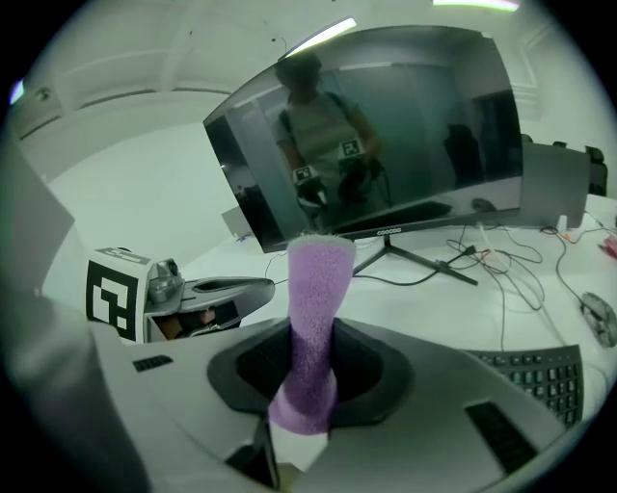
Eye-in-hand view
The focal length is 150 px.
<question>Where in the image can you see a purple cloth?</question>
<answer>(313, 327)</answer>
